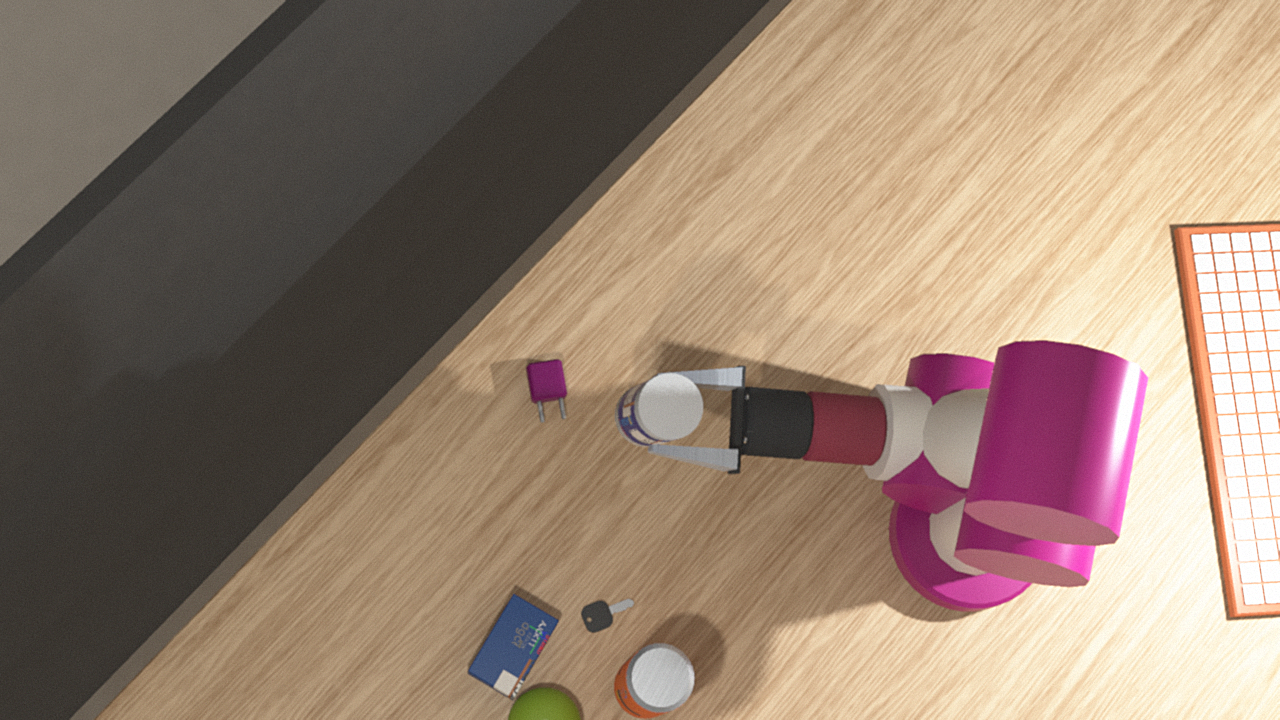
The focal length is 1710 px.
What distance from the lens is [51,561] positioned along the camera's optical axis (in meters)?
1.63

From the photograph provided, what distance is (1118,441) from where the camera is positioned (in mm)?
1118

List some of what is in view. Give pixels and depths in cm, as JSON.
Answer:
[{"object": "charger", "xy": [547, 384], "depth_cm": 148.9}, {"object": "box", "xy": [513, 647], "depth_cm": 141.4}]

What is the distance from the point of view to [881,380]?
5.046 feet

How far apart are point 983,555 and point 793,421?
0.598 feet

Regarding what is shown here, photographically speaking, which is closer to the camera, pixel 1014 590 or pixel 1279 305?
pixel 1014 590

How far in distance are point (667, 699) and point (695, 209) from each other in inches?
18.36

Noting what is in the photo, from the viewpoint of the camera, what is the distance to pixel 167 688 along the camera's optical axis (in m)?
1.42

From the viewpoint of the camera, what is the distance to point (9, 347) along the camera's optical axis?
1.19 metres

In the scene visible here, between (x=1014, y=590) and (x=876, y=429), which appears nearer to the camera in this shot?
(x=876, y=429)

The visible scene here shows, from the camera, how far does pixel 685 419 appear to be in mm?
1303

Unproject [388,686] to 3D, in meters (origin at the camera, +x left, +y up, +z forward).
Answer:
(0.211, -0.273, 1.435)

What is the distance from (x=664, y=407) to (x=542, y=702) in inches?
10.88

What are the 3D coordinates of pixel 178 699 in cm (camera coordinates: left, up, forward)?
(38.1, -28.1, 141.7)

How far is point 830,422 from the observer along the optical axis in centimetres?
136.6

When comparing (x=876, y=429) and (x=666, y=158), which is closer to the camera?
(x=876, y=429)

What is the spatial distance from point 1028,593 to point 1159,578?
120mm

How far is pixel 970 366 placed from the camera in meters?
1.38
